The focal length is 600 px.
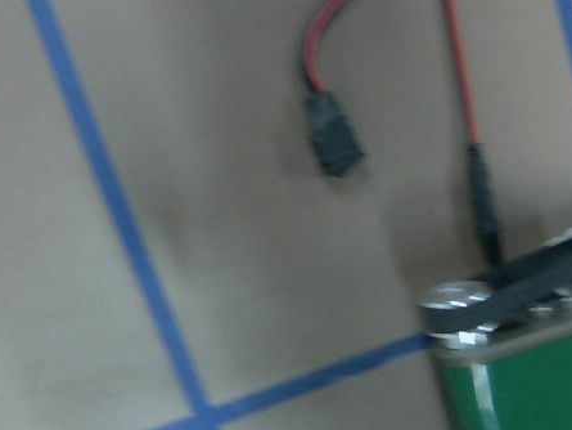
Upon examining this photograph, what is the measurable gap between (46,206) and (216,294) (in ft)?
0.295

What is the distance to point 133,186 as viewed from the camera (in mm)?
279

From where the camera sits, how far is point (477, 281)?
0.827 ft

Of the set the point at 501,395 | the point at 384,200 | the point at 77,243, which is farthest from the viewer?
the point at 384,200

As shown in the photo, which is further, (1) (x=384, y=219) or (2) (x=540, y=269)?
(1) (x=384, y=219)

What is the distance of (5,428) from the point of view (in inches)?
10.94

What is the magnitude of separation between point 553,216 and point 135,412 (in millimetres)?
233

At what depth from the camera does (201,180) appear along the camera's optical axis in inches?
11.17

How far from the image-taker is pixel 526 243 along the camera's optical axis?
12.26 inches

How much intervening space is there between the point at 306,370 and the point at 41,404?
131mm

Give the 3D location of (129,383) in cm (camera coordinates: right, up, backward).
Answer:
(-7.7, -8.2, -28.6)

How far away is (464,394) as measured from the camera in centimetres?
24.0

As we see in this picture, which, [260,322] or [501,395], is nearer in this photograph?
[501,395]

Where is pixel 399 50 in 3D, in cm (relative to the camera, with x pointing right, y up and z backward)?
(5.4, 7.8, -29.4)

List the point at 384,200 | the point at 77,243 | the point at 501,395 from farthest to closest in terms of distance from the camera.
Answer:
1. the point at 384,200
2. the point at 77,243
3. the point at 501,395

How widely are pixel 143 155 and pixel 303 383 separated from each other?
0.453 ft

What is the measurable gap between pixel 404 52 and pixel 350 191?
71 mm

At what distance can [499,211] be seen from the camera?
308 millimetres

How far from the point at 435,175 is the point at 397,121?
0.033 metres

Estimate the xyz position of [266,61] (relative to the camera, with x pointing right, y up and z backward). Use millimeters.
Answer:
(-9, 72, -284)

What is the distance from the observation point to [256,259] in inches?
11.45

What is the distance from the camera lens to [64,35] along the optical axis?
0.269 meters

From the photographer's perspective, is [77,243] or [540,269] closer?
[540,269]
